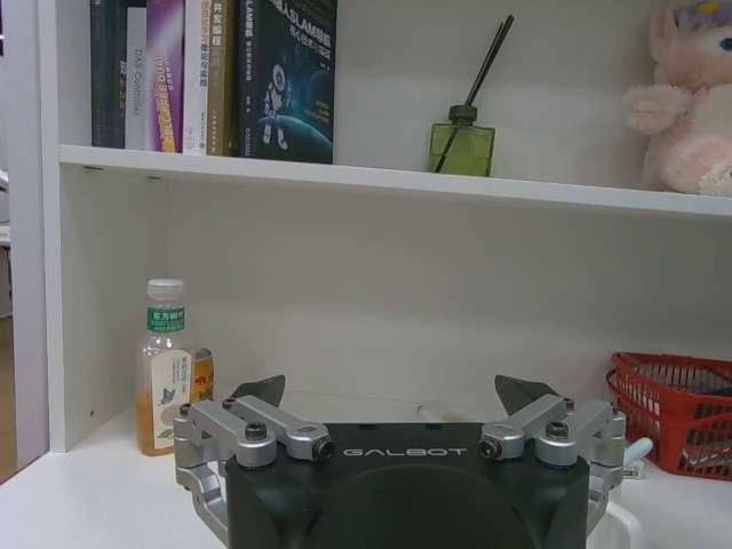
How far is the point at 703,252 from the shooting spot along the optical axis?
0.686m

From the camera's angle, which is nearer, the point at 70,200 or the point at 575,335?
the point at 70,200

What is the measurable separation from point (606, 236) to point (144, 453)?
0.701 m

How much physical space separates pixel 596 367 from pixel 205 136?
26.06 inches

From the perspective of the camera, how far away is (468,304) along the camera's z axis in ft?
2.329

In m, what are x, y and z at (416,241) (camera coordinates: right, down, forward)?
(0.076, -0.062, 0.697)

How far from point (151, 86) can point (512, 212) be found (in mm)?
515

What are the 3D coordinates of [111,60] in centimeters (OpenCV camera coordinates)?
(-29.3, -25.4, 50.8)

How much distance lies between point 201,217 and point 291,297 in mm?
188

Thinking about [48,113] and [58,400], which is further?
[58,400]

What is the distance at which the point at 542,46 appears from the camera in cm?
65.1

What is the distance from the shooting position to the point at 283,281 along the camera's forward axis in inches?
28.15

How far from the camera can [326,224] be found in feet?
2.291

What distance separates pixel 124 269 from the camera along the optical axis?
601 mm

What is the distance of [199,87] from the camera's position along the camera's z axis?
497 millimetres

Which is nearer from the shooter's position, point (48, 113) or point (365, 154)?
point (48, 113)

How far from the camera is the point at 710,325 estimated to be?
703 millimetres

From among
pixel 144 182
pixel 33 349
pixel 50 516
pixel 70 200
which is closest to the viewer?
pixel 50 516

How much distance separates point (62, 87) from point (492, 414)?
0.723m

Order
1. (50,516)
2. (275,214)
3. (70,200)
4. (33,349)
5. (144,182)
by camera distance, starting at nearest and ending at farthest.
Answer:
(50,516)
(70,200)
(144,182)
(275,214)
(33,349)

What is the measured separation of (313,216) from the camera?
2.287ft

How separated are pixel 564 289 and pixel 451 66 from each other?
38.0 centimetres

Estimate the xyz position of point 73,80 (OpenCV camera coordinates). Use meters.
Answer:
(-0.313, -0.215, 0.475)
